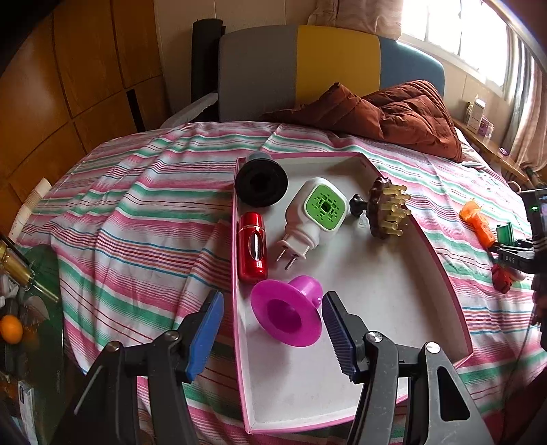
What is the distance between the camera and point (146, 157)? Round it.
Around 0.38 meters.

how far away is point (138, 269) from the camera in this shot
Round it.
Around 0.20 meters.

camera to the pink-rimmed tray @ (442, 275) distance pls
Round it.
Around 0.15 meters.

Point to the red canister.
(253, 252)

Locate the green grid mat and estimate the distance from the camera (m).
No green grid mat in this image.

